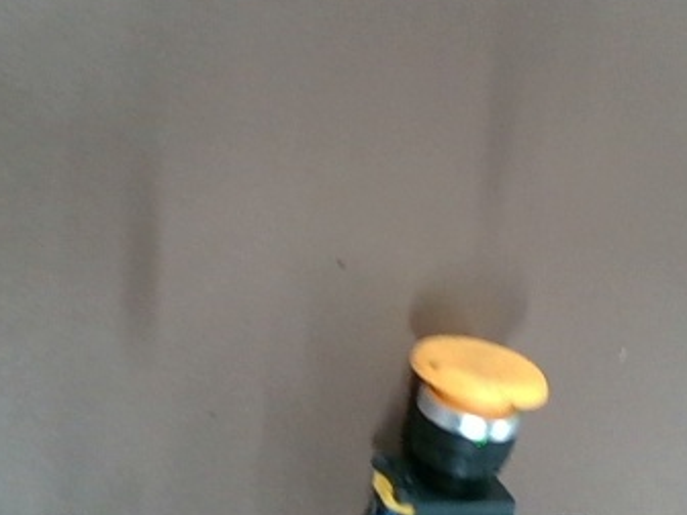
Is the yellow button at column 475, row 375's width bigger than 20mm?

Yes

